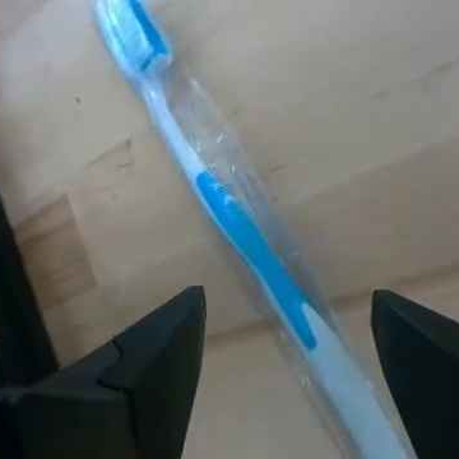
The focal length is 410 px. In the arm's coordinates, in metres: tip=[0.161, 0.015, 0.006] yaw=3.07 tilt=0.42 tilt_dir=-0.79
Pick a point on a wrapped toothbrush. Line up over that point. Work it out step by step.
Wrapped toothbrush: pixel (228, 236)
Going straight down, the gripper lands at: (300, 294)
Error right in the image ≈ -0.023 m
Error up in the image ≈ 0.016 m
Image right, in the arm's axes = (cos(yaw), sin(yaw)) = (cos(3.07), sin(3.07)) = (-0.997, 0.072)
Image up, in the arm's axes = (-sin(yaw), cos(yaw)) = (-0.072, -0.997)
Move = error right * image right + error up * image up = -0.023 * (-0.997, 0.072) + 0.016 * (-0.072, -0.997) = (0.022, -0.018) m
New position = tip + move = (0.161, 0.015) + (0.022, -0.018) = (0.183, -0.003) m
Distance to move = sqrt(0.022^2 + (-0.018)^2) = 0.028 m
Lined up before the move (within 0.02 m)? 0.028 >= 0.02, so no
